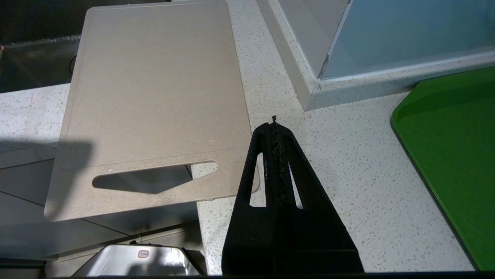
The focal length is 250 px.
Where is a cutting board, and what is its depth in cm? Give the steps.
Pixel: (155, 115)
Opposite edges: (64, 114), (245, 103)
Size in pixels = √((245 - 64)² + (114 - 103)²) = 181 px
Real size ≈ 25.1 cm
Distance = focal length × real size / size in pixels = 250 × 25.1 / 181 = 34.7 cm
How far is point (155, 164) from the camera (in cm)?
30.9
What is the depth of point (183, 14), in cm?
44.5
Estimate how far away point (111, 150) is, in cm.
31.7
